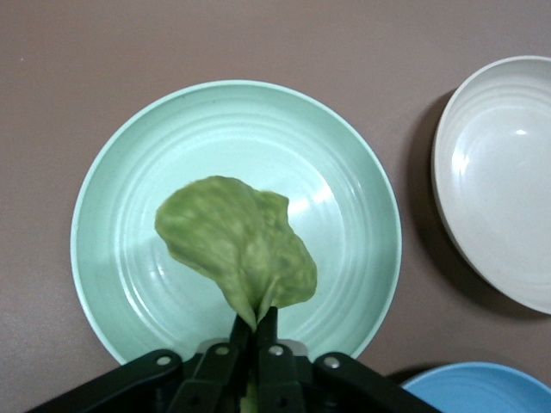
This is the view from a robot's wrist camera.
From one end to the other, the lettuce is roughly 0.064 metres.
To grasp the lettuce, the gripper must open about 0.045 metres.
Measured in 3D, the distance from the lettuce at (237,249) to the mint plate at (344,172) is 0.126 metres.
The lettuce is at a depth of 0.134 metres.
